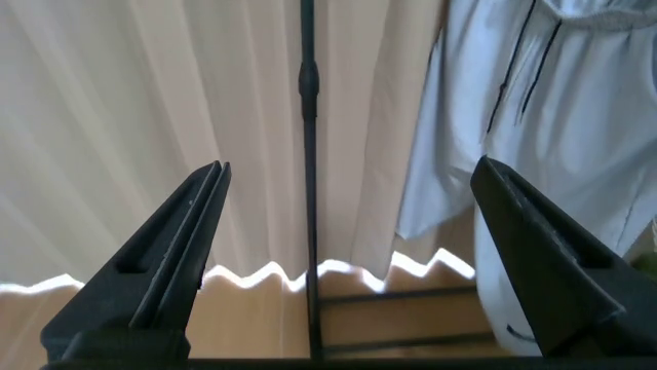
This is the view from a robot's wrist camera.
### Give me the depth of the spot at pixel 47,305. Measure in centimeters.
Roughly 96.4 cm.

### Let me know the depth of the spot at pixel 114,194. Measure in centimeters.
It's about 71.3 cm away.

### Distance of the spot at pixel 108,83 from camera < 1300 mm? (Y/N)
Y

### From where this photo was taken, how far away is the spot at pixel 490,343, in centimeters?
About 89.9 cm from the camera.

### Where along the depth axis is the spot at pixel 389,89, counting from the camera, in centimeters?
Its depth is about 59.7 cm.

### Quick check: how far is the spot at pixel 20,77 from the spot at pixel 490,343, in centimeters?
I'd say 118.4 cm.

